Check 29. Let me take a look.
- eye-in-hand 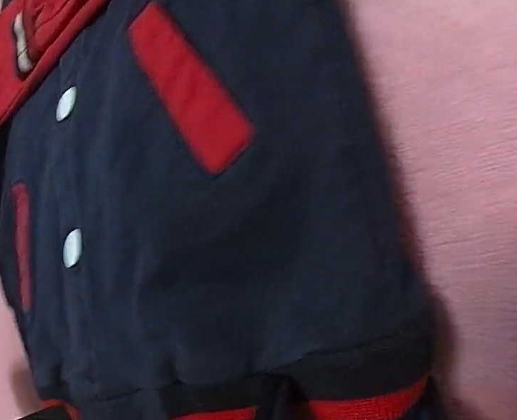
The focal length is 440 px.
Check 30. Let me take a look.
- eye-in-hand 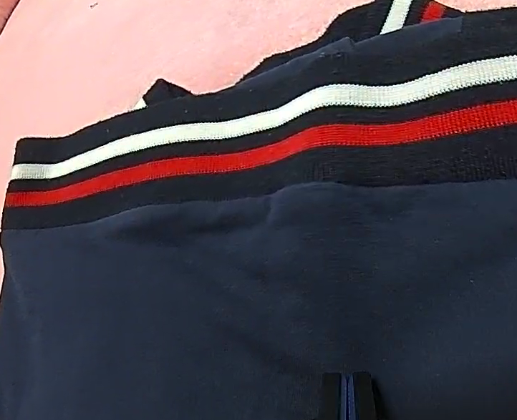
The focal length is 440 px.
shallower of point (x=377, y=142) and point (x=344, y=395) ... Point (x=344, y=395)
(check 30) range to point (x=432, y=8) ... 13 centimeters
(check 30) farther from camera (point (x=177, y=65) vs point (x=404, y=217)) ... Point (x=177, y=65)
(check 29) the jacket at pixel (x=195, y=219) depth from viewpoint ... 13 centimeters
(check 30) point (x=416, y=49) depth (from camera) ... 14 centimeters
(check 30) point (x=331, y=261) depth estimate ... 12 centimeters
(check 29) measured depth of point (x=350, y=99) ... 10 centimeters
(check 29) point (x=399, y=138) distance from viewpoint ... 10 centimeters
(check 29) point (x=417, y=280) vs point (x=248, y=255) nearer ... Point (x=417, y=280)
